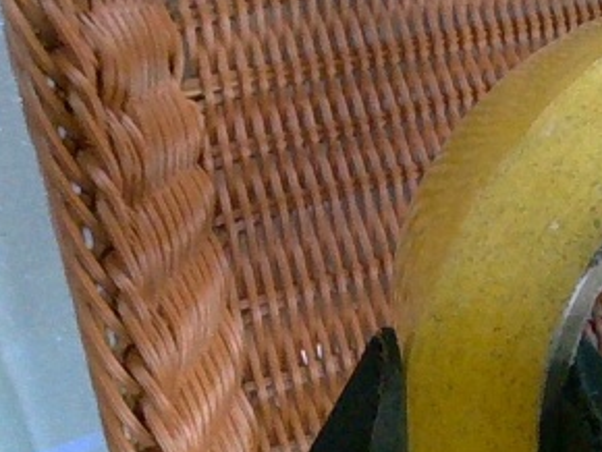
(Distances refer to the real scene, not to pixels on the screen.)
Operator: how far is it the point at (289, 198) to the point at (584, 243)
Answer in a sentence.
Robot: The estimated distance from the point at (584, 243) to the point at (289, 198) is 0.158 m.
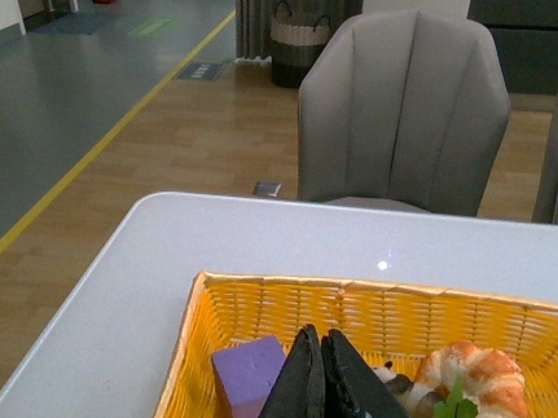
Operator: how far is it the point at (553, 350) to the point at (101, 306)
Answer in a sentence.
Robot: The estimated distance from the point at (101, 306) to the point at (553, 350) is 0.481 m.
